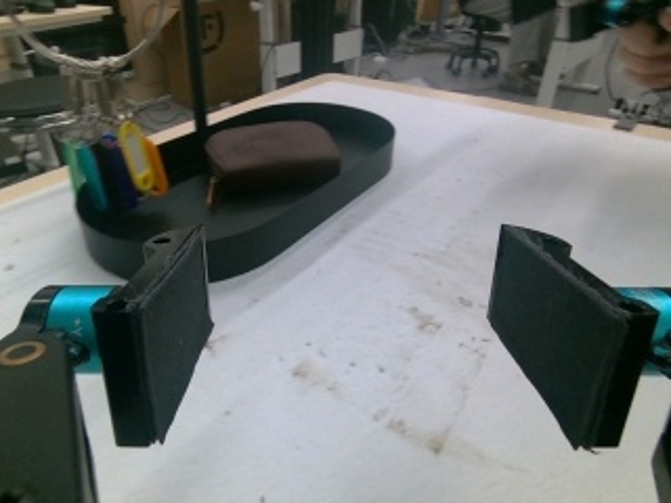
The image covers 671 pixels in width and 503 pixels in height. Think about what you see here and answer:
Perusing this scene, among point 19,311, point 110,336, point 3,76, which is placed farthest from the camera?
point 3,76

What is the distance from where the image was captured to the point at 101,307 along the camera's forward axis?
7.0cm

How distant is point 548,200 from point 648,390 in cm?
19.1

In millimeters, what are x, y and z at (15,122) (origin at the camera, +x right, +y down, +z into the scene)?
(-671, -271, 912)

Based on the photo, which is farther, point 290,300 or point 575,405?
point 290,300

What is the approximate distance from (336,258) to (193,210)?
0.123m

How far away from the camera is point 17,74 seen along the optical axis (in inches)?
60.33

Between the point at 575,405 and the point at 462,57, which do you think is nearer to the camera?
the point at 575,405

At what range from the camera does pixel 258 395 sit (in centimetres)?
20.6

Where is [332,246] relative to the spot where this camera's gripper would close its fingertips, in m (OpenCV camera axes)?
(-0.006, -0.011, 0.196)

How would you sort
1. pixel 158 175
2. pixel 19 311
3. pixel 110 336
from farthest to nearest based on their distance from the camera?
pixel 158 175 > pixel 19 311 > pixel 110 336

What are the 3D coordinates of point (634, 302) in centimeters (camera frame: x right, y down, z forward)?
(4.7, 0.8, 7.4)

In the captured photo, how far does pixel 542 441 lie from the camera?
0.194 meters

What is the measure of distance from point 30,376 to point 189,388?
0.515 feet

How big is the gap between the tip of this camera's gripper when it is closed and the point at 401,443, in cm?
10.7

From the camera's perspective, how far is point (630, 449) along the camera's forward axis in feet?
0.632

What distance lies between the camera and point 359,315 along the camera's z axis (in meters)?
0.253

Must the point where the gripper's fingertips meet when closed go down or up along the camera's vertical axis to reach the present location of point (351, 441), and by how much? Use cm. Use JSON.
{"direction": "down", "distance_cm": 7.1}

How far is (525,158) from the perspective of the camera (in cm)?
44.5

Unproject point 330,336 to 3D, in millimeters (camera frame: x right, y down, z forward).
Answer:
(-3, 44, 239)

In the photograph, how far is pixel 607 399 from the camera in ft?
0.248

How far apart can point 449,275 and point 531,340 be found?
7.54 inches

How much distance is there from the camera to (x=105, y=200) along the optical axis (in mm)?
300

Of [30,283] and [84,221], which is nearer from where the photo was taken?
[30,283]

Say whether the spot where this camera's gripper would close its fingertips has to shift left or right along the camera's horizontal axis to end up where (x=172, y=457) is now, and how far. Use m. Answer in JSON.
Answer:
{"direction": "left", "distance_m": 0.069}

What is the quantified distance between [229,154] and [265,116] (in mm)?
112

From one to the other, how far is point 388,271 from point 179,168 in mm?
215
